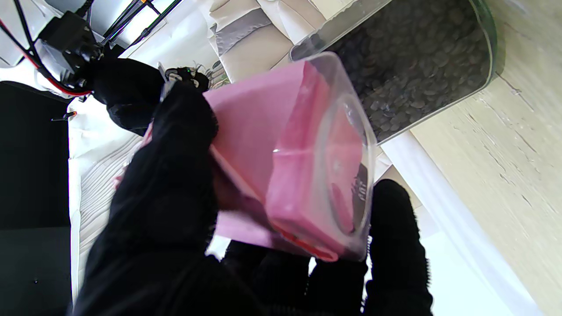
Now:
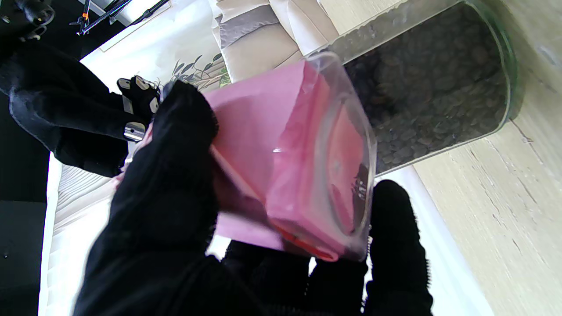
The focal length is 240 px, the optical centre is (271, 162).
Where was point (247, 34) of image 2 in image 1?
[243, 39]
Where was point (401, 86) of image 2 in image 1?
[388, 55]
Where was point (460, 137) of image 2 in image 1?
[451, 96]
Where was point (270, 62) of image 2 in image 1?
[267, 62]
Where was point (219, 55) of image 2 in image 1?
[218, 62]
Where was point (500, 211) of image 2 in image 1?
[506, 169]
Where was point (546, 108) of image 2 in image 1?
[526, 56]
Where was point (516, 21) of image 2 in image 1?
out of view
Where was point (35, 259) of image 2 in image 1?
[64, 282]
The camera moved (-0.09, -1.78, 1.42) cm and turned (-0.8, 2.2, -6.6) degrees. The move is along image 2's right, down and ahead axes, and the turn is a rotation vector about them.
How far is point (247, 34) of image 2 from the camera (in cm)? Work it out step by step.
In image 1: (243, 39)
Lens distortion: small
Corrected for the turn = (243, 39) rotated by (0.8, -2.2, 6.6) degrees = (248, 31)
Disparity in y = 31 - 34 = -3 px, too small to triangulate
Depth by eye: about 72.5 cm
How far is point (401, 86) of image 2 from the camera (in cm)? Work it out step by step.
In image 1: (388, 55)
Lens distortion: small
Corrected for the turn = (388, 55) rotated by (0.8, -2.2, 6.6) degrees = (389, 67)
Disparity in y = 67 - 86 = -19 px
Pixels from centre = 67 - 162 = -95 px
Depth = (focal length * move down - pixels from centre * move ahead) / disparity = (240 * (-1.78) - (-95) * 1.42) / (-19) = (-427.2 - (-134.9)) / (-19) = -292.3 / (-19) = 15.4 cm
